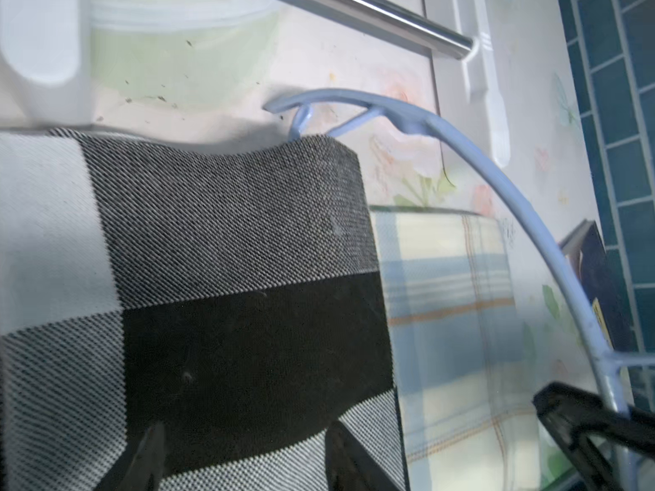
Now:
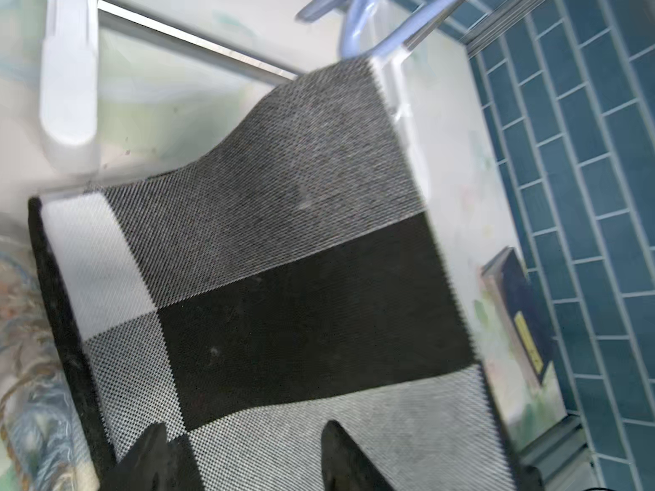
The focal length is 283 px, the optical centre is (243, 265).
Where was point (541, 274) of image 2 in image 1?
[622, 253]
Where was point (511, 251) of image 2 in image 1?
[591, 225]
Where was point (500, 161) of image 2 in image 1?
[584, 113]
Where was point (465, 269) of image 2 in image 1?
[536, 247]
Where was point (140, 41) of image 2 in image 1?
out of view
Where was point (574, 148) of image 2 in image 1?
out of view
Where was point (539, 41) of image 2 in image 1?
out of view
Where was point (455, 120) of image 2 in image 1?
[533, 62]
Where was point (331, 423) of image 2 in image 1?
on the gripper
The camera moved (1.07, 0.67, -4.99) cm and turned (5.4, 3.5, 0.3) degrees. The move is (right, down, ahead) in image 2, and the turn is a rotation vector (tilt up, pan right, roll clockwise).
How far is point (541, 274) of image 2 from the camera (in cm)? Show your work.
Same point in image 1: (622, 253)
Lens distortion: small
With the camera's turn undone = (622, 253) rotated by (-5.4, -3.5, -0.3) degrees = (577, 278)
Shift in x = 577 − 541 = 36 px
Pixels from centre = 577 − 243 = 334 px
Depth = (focal length × move right − pixels from centre × move ahead) / shift = (283 × 1.07 − 334 × (-4.99)) / 36 = (302.81 − (-1666.66)) / 36 = 1969.47 / 36 = 54.7 cm
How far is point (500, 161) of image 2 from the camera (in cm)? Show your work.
Same point in image 1: (584, 113)
Lens distortion: small, but non-square pixels can throw off triangulation
Depth by eye ≈ 60.5 cm
